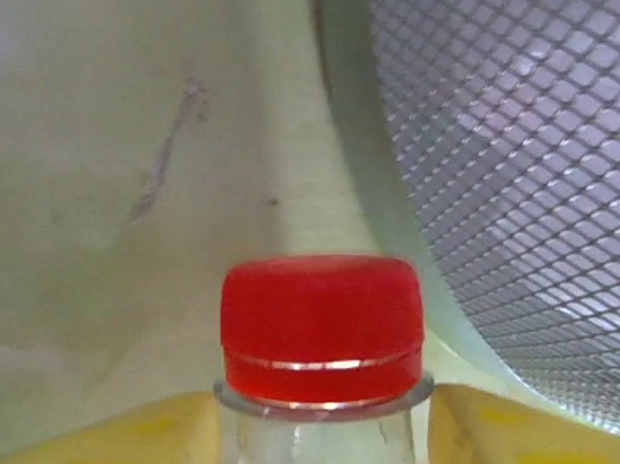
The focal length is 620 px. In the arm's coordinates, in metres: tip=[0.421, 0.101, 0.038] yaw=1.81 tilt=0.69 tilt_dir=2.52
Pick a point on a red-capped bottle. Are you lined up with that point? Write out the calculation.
Red-capped bottle: pixel (320, 326)
Where the gripper would land if lowered vertically: (324, 417)
Gap right in the image ≈ -0.010 m
Gap up in the image ≈ 0.018 m
Image right, in the arm's axes = (cos(yaw), sin(yaw)) = (cos(1.81), sin(1.81)) = (-0.237, 0.972)
Image up, in the arm's axes = (-sin(yaw), cos(yaw)) = (-0.972, -0.237)
Move = gap right × image right + gap up × image up = -0.010 × (-0.237, 0.972) + 0.018 × (-0.972, -0.237) = (-0.015, -0.014) m
Target = tip + move = (0.421, 0.101) + (-0.015, -0.014) = (0.406, 0.087) m
Length of the move = √((-0.015)² + (-0.014)²) = 0.021 m
Lined up (within 0.02 m)? 0.021 ≥ 0.02, so no
